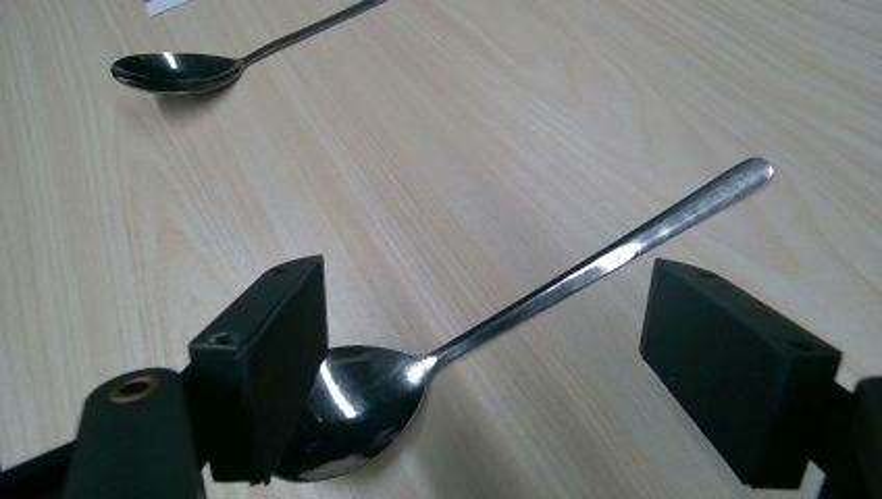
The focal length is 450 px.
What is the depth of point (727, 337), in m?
0.074
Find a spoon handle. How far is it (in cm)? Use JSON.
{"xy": [731, 188], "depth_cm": 15.5}
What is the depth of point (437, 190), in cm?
17.0
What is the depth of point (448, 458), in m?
0.127
